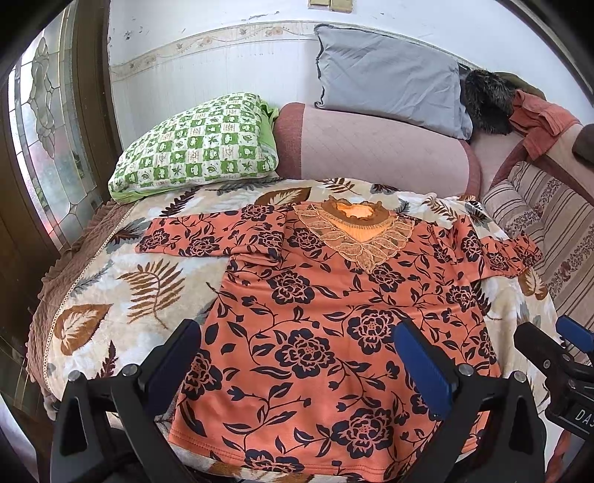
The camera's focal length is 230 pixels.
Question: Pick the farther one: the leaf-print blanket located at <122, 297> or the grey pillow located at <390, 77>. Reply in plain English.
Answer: As for the leaf-print blanket located at <122, 297> and the grey pillow located at <390, 77>, the farther away is the grey pillow.

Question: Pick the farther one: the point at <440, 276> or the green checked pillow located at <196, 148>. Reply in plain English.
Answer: As for the point at <440, 276> and the green checked pillow located at <196, 148>, the farther away is the green checked pillow located at <196, 148>.

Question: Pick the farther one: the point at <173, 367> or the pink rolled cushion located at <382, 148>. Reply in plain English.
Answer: As for the point at <173, 367> and the pink rolled cushion located at <382, 148>, the farther away is the pink rolled cushion located at <382, 148>.

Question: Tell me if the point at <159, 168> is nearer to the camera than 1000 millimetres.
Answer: yes

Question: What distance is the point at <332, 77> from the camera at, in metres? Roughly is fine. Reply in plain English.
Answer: The range from the camera to the point at <332, 77> is 0.60 metres.

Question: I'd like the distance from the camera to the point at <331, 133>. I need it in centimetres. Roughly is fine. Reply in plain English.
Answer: From the lens, the point at <331, 133> is about 63 centimetres away.

